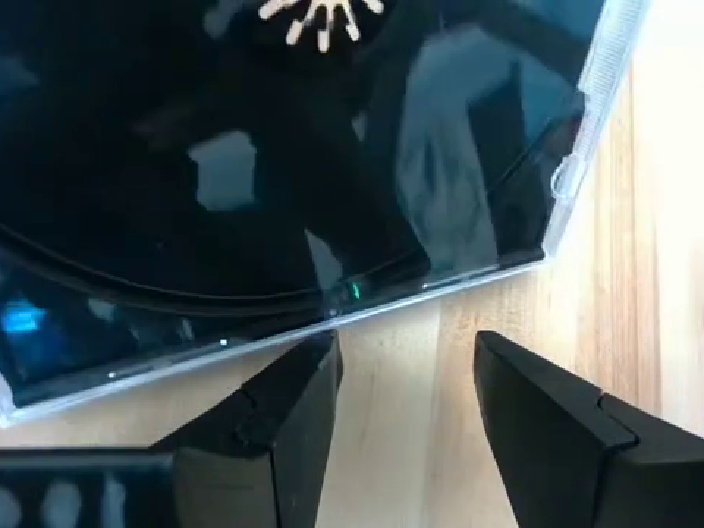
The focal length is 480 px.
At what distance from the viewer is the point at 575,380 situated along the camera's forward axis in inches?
3.08

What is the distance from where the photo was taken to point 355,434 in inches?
4.15

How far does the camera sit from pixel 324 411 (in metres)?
0.089

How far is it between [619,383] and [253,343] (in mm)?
103

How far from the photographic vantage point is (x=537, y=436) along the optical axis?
2.90 inches

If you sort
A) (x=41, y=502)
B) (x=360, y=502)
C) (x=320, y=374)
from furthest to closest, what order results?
(x=360, y=502)
(x=320, y=374)
(x=41, y=502)

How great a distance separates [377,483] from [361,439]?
0.010m

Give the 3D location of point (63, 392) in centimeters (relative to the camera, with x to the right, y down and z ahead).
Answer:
(-5.6, 2.5, 9.3)

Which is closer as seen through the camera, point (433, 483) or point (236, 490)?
point (236, 490)

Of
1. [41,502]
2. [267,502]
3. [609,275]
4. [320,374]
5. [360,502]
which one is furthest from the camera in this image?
[609,275]

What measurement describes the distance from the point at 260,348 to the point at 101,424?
34 millimetres

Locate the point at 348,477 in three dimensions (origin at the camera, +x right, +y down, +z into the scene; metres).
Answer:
(-0.001, 0.047, 0.104)

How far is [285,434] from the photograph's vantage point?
6.3cm

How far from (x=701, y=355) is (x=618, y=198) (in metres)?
0.056

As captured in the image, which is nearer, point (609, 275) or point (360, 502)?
point (360, 502)

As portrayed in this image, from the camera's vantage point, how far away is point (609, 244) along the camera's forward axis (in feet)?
0.452

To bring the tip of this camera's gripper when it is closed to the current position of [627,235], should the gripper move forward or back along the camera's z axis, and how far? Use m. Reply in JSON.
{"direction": "forward", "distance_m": 0.031}

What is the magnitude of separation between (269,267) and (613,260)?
101 millimetres

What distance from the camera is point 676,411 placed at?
13.6 centimetres

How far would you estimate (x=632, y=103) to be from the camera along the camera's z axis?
0.148m

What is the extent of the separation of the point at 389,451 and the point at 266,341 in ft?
0.123

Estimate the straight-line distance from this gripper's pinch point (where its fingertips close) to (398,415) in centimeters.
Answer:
1.5

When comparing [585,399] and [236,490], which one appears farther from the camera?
[585,399]

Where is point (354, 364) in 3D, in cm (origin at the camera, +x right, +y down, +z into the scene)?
(0.1, 2.3, 10.8)

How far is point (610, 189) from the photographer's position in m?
0.140

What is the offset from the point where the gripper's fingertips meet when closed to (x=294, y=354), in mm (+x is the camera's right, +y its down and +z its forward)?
(-24, -3, -19)

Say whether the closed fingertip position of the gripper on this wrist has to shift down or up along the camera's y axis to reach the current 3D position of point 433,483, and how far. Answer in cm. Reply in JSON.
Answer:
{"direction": "down", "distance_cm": 3.1}
